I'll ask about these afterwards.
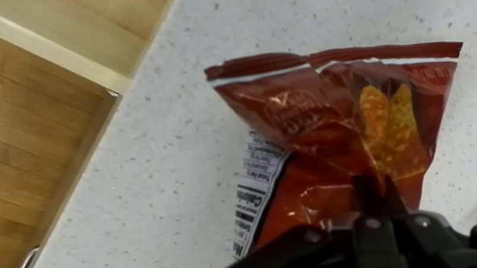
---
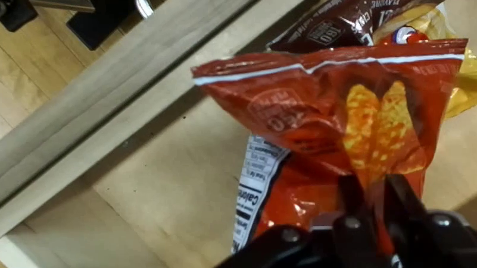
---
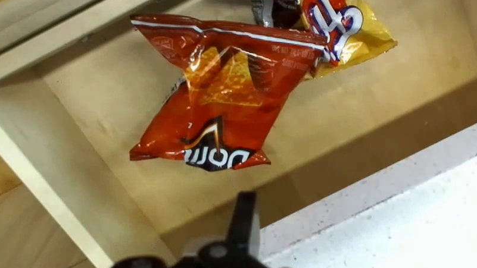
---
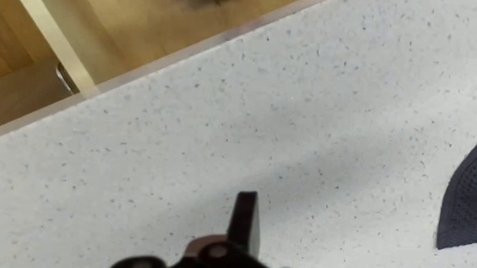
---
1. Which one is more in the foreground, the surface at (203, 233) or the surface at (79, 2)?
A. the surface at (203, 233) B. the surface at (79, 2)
A
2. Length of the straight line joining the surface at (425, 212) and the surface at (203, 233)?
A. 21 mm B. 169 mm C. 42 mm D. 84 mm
B
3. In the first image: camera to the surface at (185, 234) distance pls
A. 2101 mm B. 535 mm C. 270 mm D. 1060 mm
C
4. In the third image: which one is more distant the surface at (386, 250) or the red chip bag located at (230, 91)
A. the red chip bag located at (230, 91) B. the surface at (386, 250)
A
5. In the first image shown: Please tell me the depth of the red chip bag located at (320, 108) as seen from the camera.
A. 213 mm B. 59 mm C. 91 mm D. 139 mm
D
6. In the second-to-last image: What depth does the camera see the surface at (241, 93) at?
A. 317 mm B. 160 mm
A
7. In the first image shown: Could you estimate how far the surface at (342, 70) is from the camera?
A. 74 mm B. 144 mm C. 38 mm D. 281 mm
B
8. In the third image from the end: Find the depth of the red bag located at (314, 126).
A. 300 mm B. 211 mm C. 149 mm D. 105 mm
C
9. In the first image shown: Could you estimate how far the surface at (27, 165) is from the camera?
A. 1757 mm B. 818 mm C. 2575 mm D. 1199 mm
D
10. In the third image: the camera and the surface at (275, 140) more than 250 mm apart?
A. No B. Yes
B
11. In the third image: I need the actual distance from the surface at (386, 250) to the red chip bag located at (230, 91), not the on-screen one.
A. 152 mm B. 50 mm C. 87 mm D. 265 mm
A
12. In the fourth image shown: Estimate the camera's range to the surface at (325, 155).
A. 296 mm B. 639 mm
A
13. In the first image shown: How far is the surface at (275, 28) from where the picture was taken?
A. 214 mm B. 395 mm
A
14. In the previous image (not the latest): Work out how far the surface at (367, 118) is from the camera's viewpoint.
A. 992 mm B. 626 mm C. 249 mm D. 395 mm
D
